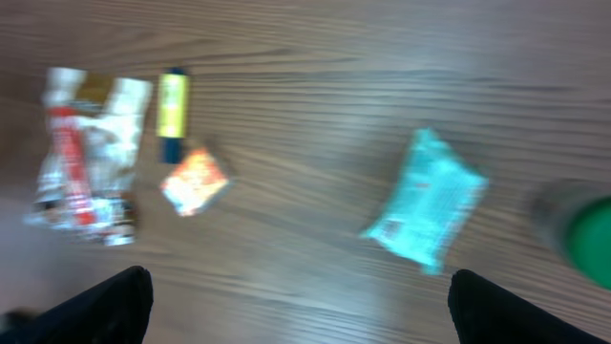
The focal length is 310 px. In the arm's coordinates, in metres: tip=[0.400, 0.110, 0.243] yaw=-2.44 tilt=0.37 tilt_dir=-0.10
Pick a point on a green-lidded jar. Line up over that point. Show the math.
Green-lidded jar: at (571, 204)
Where the gripper would land: (364, 166)
Gap right in the picture ≈ 0.167 m
Gap up in the picture ≈ -0.016 m
Picture right, in the arm's axes = (cos(yaw), sin(yaw)) = (cos(-2.44), sin(-2.44)) = (-0.764, -0.645)
Picture up, in the arm's axes = (-sin(yaw), cos(yaw)) = (0.645, -0.764)
Move = gap right · picture right + gap up · picture up = 0.167 · (-0.764, -0.645) + (-0.016) · (0.645, -0.764) = (-0.138, -0.095) m
Target = tip + move = (0.400, 0.110) + (-0.138, -0.095) = (0.262, 0.015) m
Distance to move = √((-0.138)² + (-0.095)²) = 0.168 m
Lined up to begin with (within 0.02 m)? 0.168 ≥ 0.02, so no
